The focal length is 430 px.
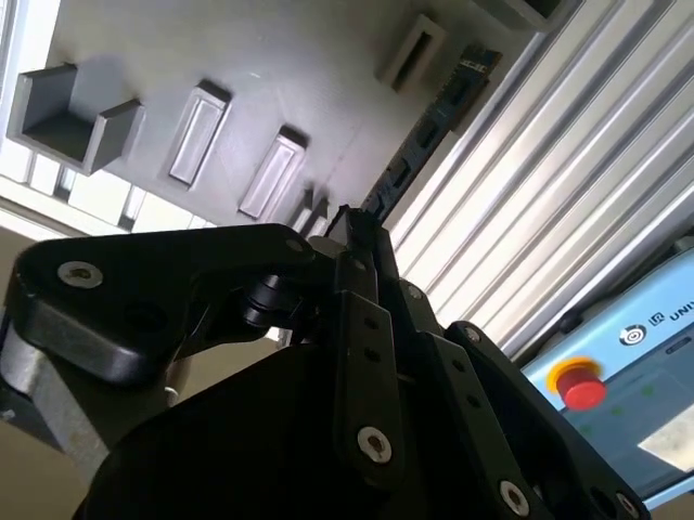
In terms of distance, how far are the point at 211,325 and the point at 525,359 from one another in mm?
306

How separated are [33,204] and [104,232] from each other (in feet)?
0.143

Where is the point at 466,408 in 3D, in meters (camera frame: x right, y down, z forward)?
(0.022, 0.027, 0.078)

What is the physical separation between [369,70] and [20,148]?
20.5 centimetres

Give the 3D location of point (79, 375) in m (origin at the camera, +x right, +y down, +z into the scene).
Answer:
(-0.041, 0.018, 0.065)

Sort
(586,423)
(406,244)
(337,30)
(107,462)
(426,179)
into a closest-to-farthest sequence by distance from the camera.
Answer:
1. (107,462)
2. (337,30)
3. (426,179)
4. (406,244)
5. (586,423)

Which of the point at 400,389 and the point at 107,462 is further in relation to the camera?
the point at 400,389

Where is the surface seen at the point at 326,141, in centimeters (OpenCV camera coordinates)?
(-1.1, -6.7, 24.2)

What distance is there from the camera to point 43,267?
0.225ft

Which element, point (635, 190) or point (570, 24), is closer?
point (570, 24)

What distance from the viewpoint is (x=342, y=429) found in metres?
0.063

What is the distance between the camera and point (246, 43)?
0.708 feet

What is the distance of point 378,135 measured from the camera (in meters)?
0.242

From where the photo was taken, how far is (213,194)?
0.836 feet

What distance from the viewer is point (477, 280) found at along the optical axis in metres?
0.302

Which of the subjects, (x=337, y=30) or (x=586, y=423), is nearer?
(x=337, y=30)

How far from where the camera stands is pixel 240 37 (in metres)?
0.214

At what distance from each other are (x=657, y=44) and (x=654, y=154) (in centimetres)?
6.3

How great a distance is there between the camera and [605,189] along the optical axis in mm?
269

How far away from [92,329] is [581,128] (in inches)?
10.66

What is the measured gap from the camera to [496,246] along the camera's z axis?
288mm

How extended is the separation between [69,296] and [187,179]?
19.1 cm

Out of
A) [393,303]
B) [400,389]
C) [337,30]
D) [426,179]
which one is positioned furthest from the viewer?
[426,179]
